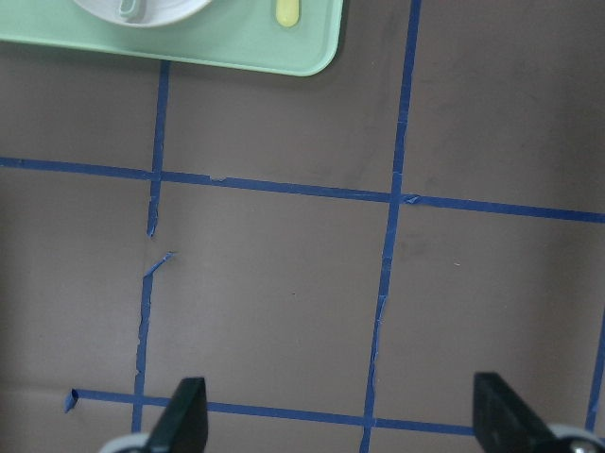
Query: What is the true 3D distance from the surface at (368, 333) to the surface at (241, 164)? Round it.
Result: Roughly 0.22 metres
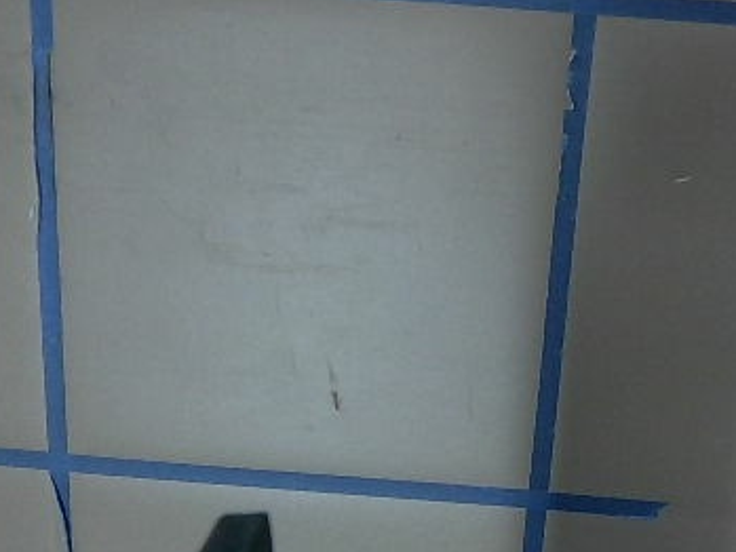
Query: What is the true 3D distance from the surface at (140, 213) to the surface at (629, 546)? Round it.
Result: Roughly 0.28 metres
